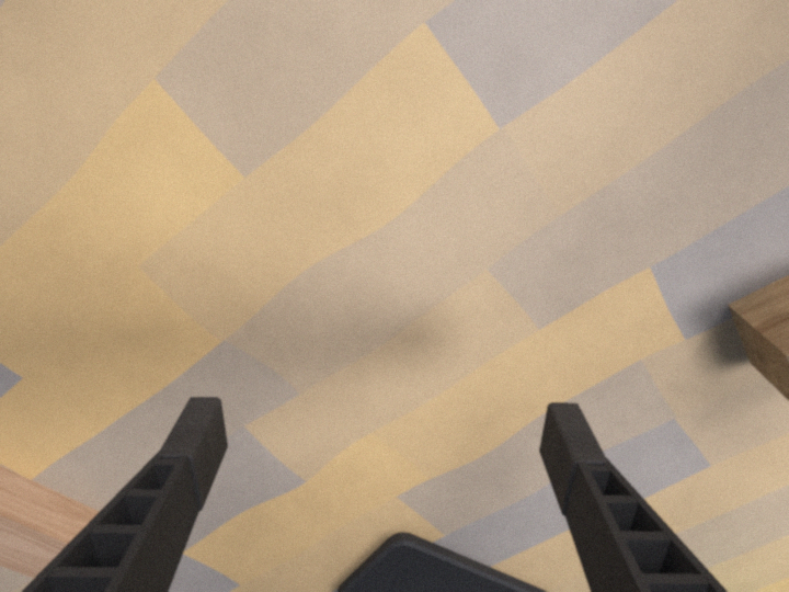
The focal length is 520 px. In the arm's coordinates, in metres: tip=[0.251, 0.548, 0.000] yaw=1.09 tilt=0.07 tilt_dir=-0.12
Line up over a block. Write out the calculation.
Block: at (35, 523)
Where the gripper would land: (383, 325)
Offset right in the picture: about -0.162 m
Offset up in the picture: about -0.099 m
Picture right, in the arm's axes = (cos(yaw), sin(yaw)) = (cos(1.09), sin(1.09)) = (0.462, 0.887)
Picture up, in the arm's axes = (-sin(yaw), cos(yaw)) = (-0.887, 0.462)
Move = offset right * picture right + offset up * picture up = -0.162 * (0.462, 0.887) + (-0.099) * (-0.887, 0.462) = (0.013, -0.189) m
Goal = tip + move = (0.251, 0.548) + (0.013, -0.189) = (0.264, 0.359) m
Length of the move = sqrt(0.013^2 + (-0.189)^2) = 0.189 m
Lined up before moving (within 0.02 m)? 0.189 >= 0.02, so no
